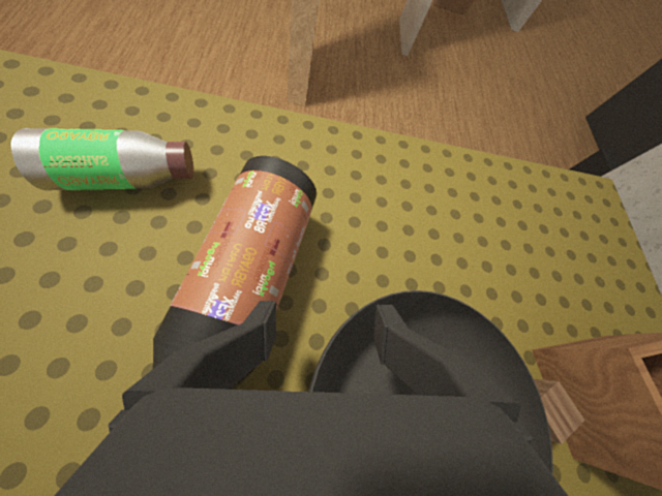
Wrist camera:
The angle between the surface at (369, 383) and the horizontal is 0 degrees.
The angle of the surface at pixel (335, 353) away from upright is 40 degrees.
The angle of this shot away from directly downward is 25 degrees.
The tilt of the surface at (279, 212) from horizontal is 24 degrees.
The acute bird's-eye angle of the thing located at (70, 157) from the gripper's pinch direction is 11 degrees.
